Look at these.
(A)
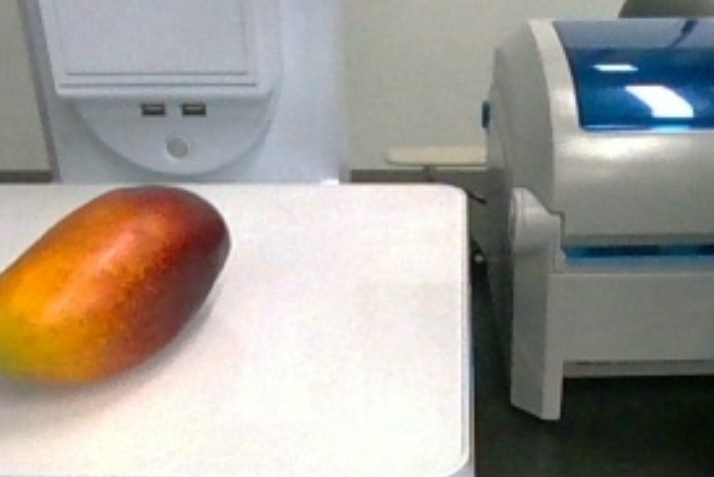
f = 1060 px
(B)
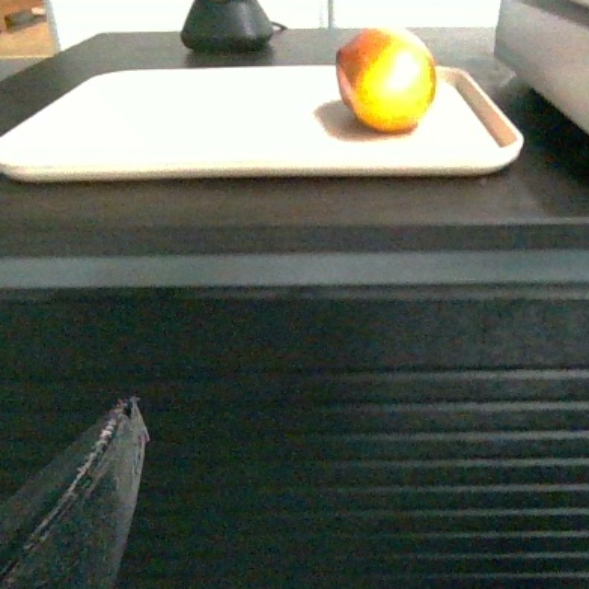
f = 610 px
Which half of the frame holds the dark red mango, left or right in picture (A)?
left
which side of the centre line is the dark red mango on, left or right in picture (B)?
right
